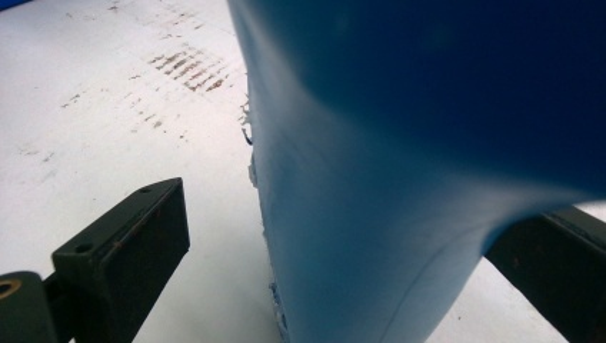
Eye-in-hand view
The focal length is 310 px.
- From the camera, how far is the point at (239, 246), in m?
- It's about 0.159 m away.
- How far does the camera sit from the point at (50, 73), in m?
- It's about 0.251 m away.
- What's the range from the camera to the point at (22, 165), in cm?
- It's roughly 19.3 cm from the lens.
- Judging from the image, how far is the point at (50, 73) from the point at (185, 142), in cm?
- I'd say 14.9 cm.
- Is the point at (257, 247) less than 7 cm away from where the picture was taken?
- nope
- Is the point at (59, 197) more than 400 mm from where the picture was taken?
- nope
